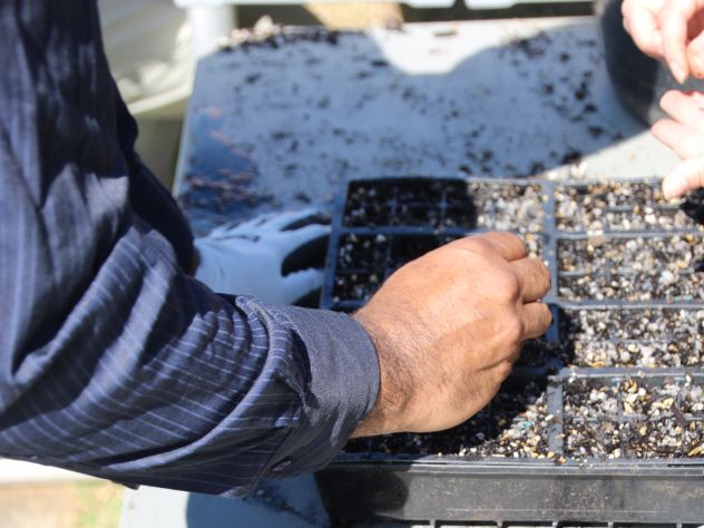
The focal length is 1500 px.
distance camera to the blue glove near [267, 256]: 103 cm
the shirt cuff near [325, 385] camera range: 77 cm
